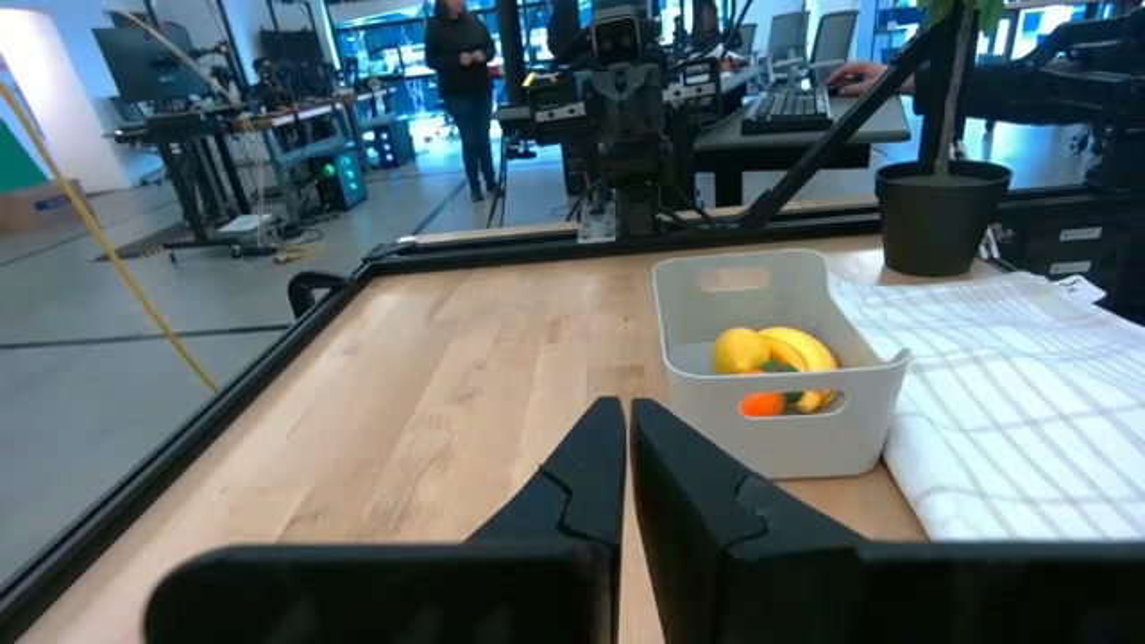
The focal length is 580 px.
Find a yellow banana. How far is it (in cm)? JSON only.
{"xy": [780, 337], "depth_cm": 44.1}
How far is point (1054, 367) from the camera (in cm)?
40.5
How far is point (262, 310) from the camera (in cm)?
336.1
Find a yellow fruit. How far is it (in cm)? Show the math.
Position in the image: (741, 349)
Edge pixels: (712, 350), (766, 350)
Apparent size = 766 - 712 = 54 px
Physical size ≈ 4.0 cm
Depth = focal length × physical size / apparent size = 580 × 4.0 / 54 = 43.0 cm
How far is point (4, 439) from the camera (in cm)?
235.2
